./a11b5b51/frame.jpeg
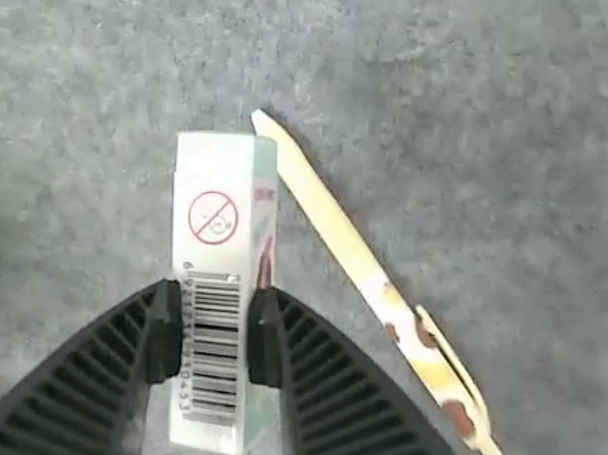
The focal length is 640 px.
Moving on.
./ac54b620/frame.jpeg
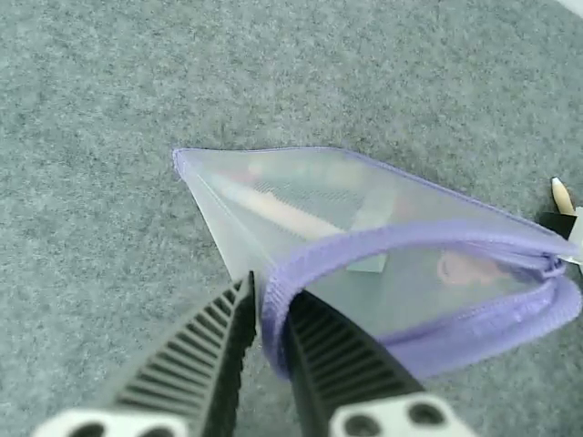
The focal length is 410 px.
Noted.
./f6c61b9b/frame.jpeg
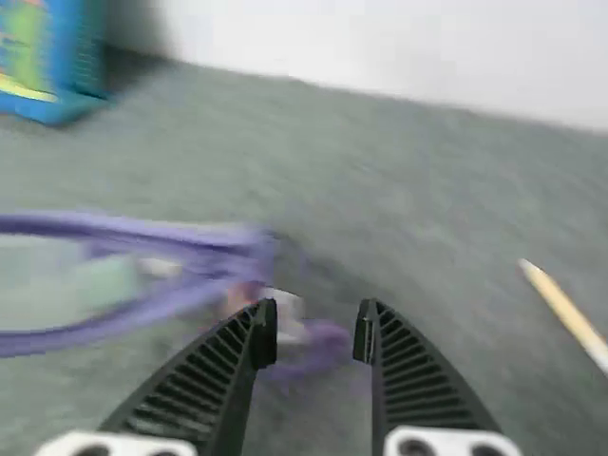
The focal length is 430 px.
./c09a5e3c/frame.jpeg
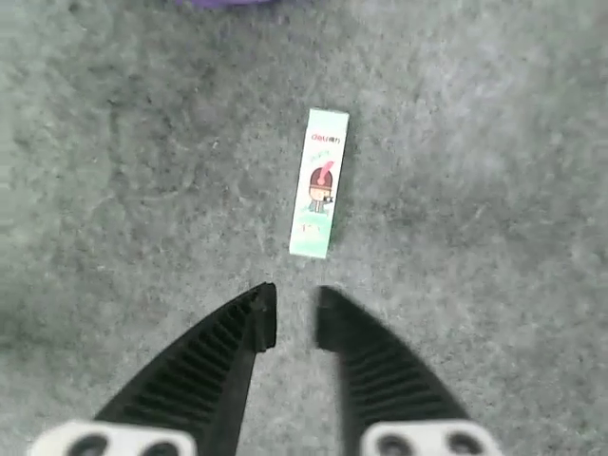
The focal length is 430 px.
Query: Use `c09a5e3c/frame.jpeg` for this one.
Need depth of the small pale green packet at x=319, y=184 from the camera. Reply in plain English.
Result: The camera is 18.5 cm from the small pale green packet at x=319, y=184.
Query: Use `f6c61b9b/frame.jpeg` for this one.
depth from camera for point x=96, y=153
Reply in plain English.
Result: Close to 41.2 cm.
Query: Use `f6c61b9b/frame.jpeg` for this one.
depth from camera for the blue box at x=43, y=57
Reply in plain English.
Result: It's 43.6 cm away.
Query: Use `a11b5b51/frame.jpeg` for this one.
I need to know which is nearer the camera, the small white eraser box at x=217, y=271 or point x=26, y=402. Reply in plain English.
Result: point x=26, y=402
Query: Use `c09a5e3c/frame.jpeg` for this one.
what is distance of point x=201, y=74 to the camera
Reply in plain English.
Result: That's 18.2 cm.
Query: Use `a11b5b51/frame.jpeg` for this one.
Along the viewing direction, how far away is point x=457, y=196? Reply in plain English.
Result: 23.1 cm, roughly.
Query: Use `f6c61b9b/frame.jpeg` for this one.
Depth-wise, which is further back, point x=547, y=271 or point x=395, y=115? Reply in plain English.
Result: Point x=395, y=115 lies farther out.
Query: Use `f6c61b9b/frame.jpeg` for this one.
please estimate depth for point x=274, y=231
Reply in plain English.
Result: 33.1 cm.
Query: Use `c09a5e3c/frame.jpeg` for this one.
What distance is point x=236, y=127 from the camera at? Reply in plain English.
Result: Close to 18.6 cm.
